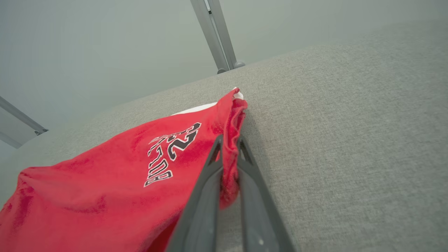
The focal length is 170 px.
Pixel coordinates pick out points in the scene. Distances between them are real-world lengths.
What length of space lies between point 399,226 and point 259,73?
0.239m

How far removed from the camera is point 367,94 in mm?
180

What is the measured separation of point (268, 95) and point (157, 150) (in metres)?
0.151

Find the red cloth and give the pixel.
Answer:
[104, 189]

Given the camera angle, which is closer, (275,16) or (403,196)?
(403,196)

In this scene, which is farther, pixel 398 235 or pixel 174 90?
pixel 174 90

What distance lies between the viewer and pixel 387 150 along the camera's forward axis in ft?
0.445

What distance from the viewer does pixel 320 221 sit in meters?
0.119

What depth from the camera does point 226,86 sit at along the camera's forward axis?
282 millimetres

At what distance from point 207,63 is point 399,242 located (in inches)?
24.14

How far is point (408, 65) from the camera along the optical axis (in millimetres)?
191

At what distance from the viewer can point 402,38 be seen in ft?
0.767

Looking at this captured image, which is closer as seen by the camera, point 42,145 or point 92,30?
point 42,145

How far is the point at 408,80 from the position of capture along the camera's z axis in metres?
0.177

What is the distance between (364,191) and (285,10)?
543 millimetres

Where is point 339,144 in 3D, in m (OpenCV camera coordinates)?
(0.103, 0.017, 0.152)

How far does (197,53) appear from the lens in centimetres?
58.8

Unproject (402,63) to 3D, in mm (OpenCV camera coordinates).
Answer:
(215, -75, 198)
